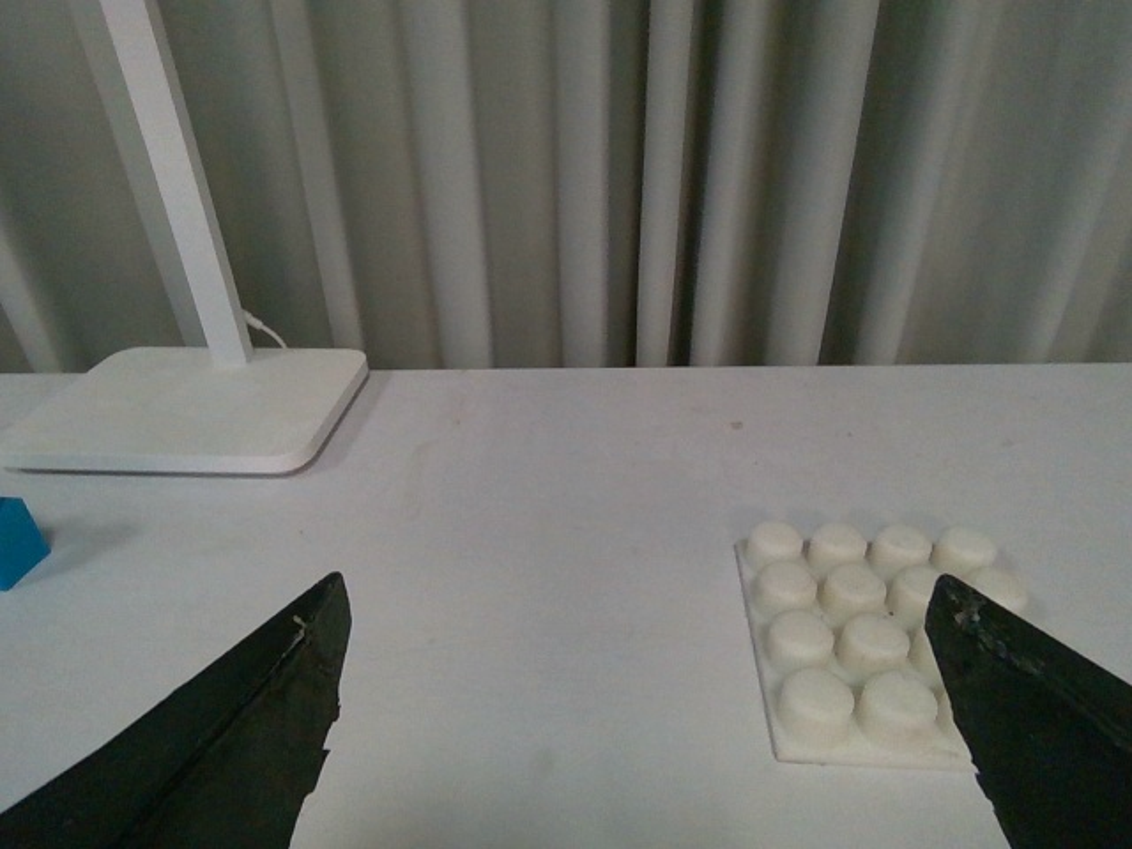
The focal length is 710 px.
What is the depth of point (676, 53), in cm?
47.7
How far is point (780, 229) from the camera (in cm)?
54.9
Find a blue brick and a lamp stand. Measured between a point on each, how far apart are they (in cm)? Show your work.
Blue brick: pixel (15, 540), depth ≈ 35.5 cm
Lamp stand: pixel (186, 407), depth ≈ 48.3 cm
Offset across the image ≈ 7.5 cm
Depth offset = 48.3 - 35.5 = 12.8 cm
Total distance = √(offset across the image² + depth offset²) = √(7.5² + 12.8²) = 14.8 cm
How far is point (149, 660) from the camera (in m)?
0.313
